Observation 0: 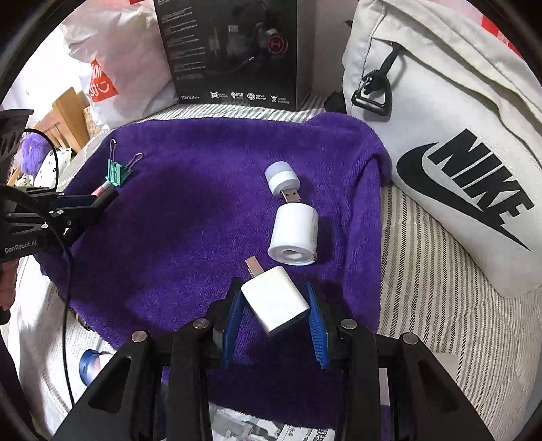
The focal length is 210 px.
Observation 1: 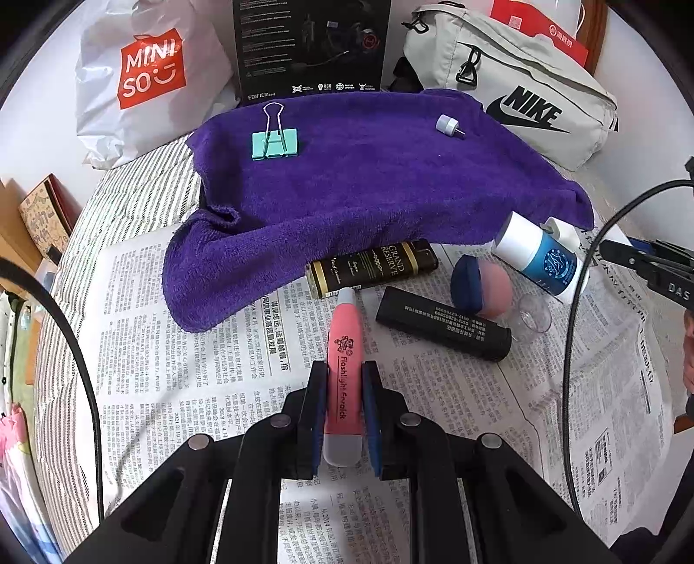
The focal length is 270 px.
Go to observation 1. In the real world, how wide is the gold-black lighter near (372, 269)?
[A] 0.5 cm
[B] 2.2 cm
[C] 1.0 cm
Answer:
B
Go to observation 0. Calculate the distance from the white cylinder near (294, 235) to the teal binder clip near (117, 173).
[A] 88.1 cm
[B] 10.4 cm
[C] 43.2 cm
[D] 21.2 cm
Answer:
D
